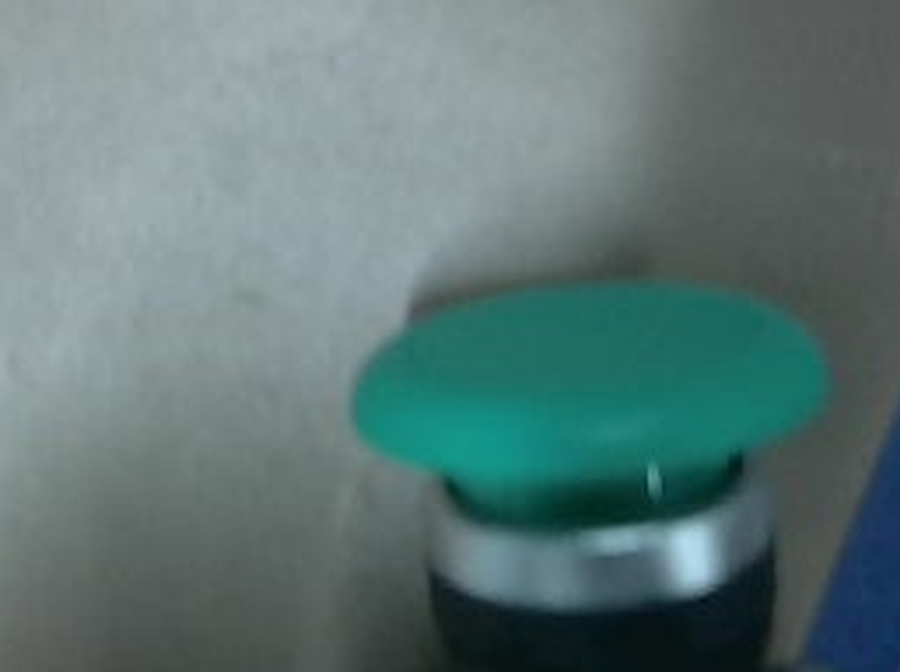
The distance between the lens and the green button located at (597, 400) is 4.8 inches.
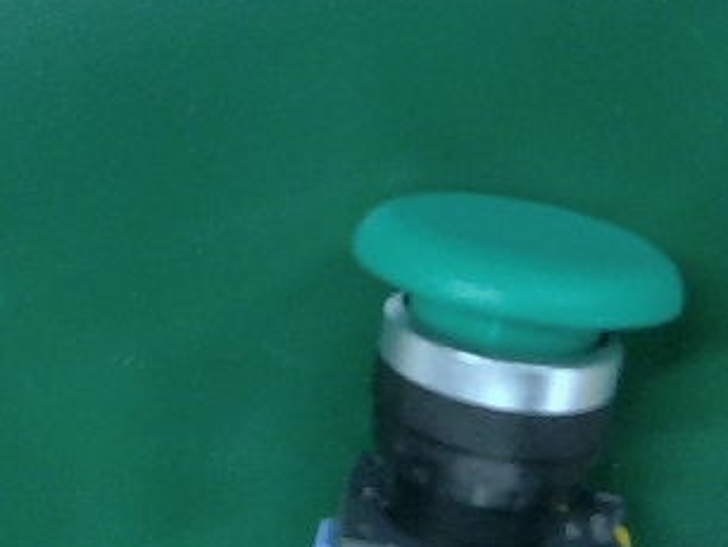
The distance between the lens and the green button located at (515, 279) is 5.0 inches.
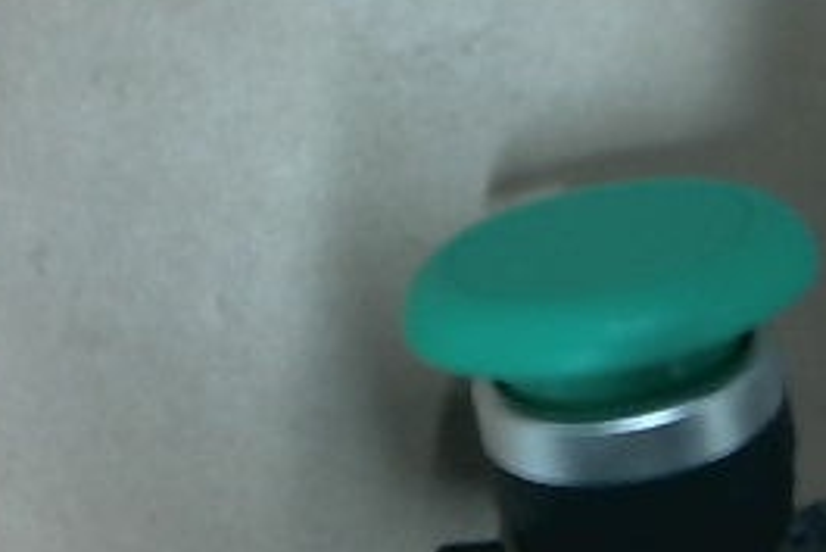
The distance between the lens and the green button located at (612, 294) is 5.3 inches.
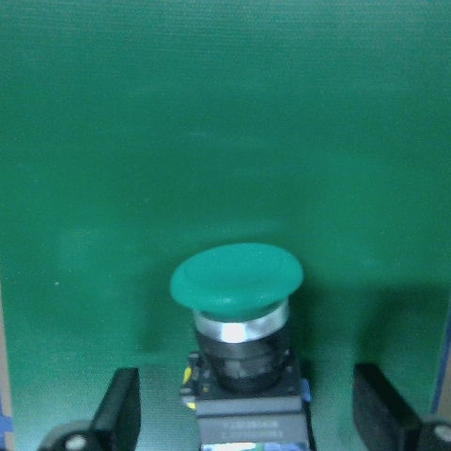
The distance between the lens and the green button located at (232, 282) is 6.1 inches.
